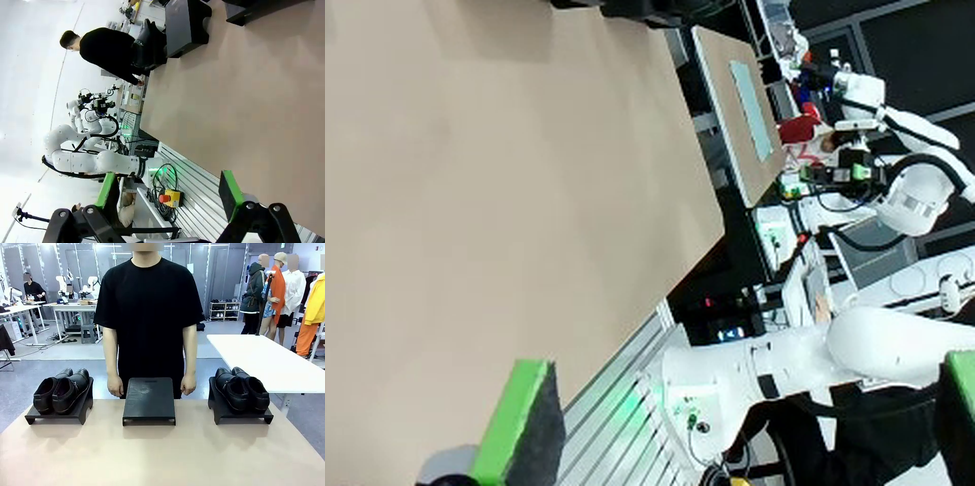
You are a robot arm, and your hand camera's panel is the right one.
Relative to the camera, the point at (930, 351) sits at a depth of 0.942 meters.
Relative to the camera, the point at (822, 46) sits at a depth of 4.560 meters.
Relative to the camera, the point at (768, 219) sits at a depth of 2.201 meters.
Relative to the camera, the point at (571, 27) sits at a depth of 0.822 meters.
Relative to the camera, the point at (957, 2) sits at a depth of 4.133 meters.
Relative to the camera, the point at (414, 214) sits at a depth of 0.466 meters.
